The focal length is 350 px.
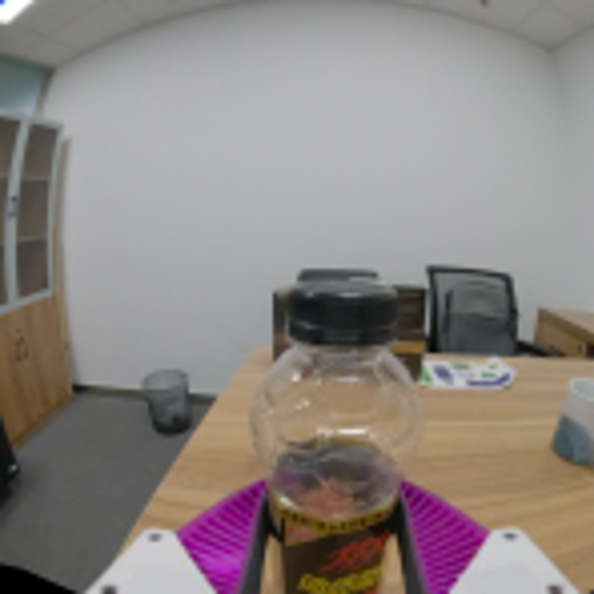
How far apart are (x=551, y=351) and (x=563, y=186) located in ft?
3.771

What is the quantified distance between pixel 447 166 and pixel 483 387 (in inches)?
60.21

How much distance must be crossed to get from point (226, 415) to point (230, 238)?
4.983 feet

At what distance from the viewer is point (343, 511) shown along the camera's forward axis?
0.112 metres

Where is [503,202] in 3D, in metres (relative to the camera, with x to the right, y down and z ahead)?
(1.144, -0.585, 1.700)

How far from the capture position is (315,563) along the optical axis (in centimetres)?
12.0

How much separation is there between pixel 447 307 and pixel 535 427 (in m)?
0.949

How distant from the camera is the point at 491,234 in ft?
5.707

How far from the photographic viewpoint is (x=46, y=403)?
5.841ft

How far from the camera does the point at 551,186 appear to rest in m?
1.636

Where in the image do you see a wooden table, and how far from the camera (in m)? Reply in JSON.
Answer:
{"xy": [487, 447], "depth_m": 0.372}

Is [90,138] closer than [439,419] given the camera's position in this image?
No

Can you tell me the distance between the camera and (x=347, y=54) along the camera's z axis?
1641mm

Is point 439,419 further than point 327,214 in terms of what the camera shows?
No

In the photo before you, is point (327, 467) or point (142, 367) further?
point (142, 367)

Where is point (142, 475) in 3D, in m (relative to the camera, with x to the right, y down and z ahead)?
(-0.757, 0.799, 1.380)

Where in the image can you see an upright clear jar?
(335, 447)

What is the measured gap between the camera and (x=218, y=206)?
1868 mm

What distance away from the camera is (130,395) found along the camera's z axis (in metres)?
2.126
